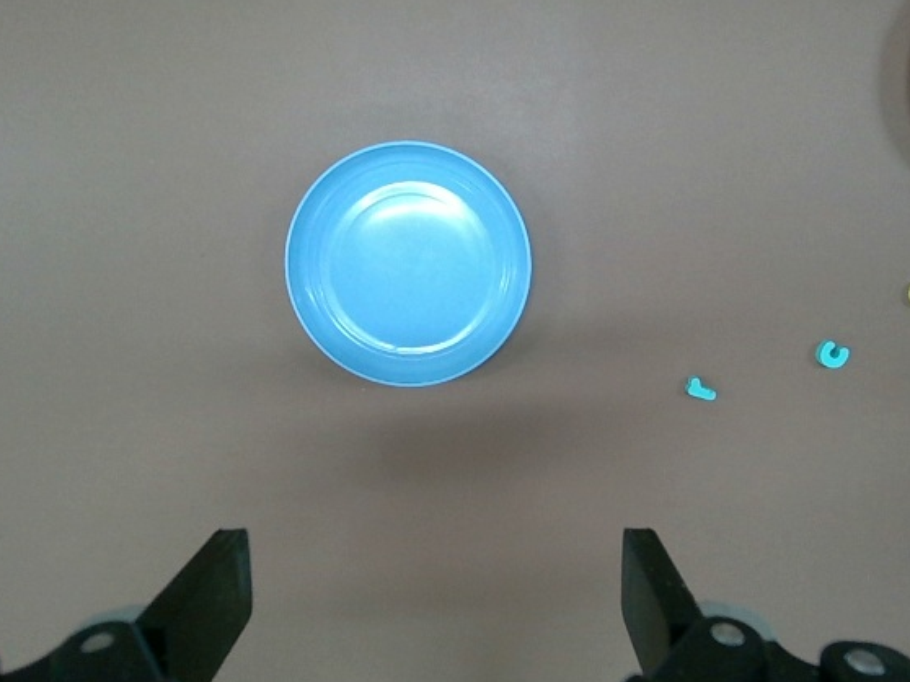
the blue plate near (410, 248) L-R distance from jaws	0.05 m to the left
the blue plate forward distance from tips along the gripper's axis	0.37 m
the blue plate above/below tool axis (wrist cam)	0.08 m up
